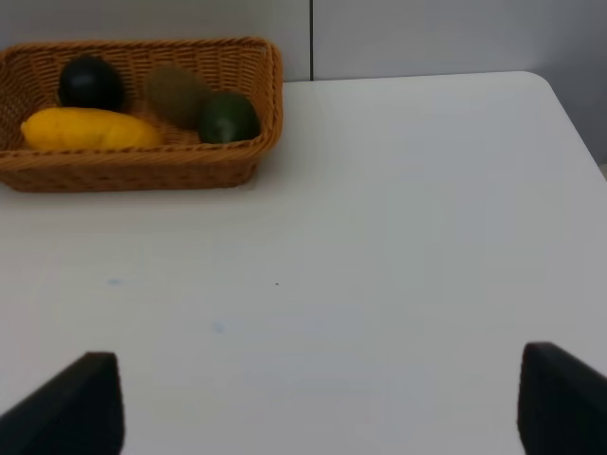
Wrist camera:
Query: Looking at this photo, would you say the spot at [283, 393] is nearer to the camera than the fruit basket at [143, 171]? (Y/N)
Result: Y.
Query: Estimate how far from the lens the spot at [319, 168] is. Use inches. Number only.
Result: 21.0
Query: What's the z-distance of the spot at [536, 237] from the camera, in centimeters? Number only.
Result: 46.3
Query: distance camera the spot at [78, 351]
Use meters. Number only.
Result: 0.403
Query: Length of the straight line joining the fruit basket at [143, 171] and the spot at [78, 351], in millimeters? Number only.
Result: 159
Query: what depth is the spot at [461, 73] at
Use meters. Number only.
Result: 0.638
